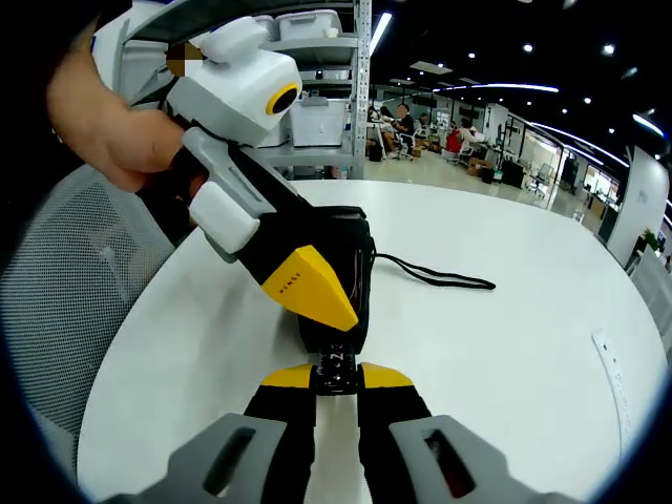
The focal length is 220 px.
Tell me the depth offset from the spot at 475,407 to the spot at 504,308. Measure in mm. Leave out the unit. -> 75
From the camera, how far is the spot at 284,147? Measure in mm. Leave out the unit. -> 1045
How do the spot at 433,96 and the spot at 216,164 compare, which is closer to the camera? -> spot at 216,164
How far away from the viewer does the spot at 453,291 sit? Measure in mm. Leave out the unit. -> 209
Check whether the distance from the camera to the spot at 221,181 is below 200 millimetres. Reply YES or NO. -> YES
What's the length of the vector from the spot at 475,407 to the spot at 504,308? Measure in mm. Leave out the unit. -> 122
